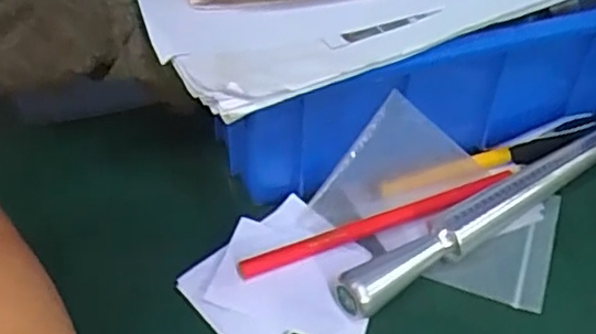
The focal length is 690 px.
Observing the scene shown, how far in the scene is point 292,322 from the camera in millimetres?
308

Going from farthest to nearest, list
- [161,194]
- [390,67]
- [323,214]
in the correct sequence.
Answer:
[161,194] > [323,214] > [390,67]

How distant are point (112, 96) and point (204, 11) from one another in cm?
8.2

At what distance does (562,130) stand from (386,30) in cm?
12.7

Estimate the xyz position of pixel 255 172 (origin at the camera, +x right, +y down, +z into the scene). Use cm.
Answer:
(-2.2, 0.3, 35.6)

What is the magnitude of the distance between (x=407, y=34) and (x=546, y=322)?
5.78 inches

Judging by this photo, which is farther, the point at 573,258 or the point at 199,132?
the point at 199,132

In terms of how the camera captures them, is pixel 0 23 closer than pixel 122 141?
Yes

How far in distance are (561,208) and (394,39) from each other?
13.1 cm

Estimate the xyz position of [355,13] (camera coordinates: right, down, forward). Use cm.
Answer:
(2.7, -7.2, 32.2)

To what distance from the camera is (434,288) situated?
1.063 feet

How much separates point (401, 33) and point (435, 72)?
0.086 feet

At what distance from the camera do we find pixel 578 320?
0.315 meters

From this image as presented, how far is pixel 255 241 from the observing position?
0.336m

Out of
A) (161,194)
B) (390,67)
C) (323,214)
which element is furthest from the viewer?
(161,194)

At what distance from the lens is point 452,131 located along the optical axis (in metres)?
0.372

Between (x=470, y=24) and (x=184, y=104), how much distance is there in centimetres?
17.8

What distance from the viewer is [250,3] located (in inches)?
13.01

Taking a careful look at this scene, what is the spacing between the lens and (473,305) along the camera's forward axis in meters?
0.320

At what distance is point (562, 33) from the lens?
1.137 ft

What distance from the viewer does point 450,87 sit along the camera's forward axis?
34.5cm

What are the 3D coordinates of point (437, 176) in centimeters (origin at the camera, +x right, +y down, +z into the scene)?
(7.5, 0.5, 36.7)

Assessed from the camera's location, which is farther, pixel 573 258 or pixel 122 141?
pixel 122 141
